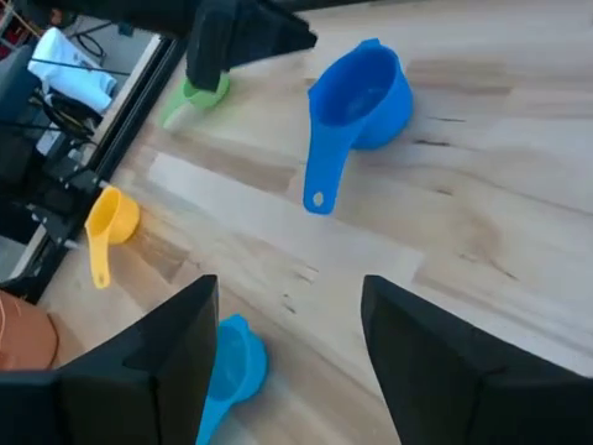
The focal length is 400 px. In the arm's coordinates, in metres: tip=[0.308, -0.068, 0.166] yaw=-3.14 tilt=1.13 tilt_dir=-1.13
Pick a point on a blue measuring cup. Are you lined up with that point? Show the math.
Blue measuring cup: pixel (361, 92)
Spot straight below the gripper: (488, 396)
Gap right in the image ≈ -0.018 m
Gap up in the image ≈ 0.238 m
Image right, in the arm's axes = (cos(yaw), sin(yaw)) = (cos(-3.14), sin(-3.14)) = (-1.000, -0.002)
Image up, in the arm's axes = (-sin(yaw), cos(yaw)) = (0.002, -1.000)
Move = gap right × image right + gap up × image up = -0.018 × (-1.000, -0.002) + 0.238 × (0.002, -1.000) = (0.018, -0.238) m
New position = tip + move = (0.308, -0.068) + (0.018, -0.238) = (0.326, -0.306) m
Length of the move = √(0.018² + (-0.238)²) = 0.239 m
Lined up (within 0.02 m)? 0.239 ≥ 0.02, so no
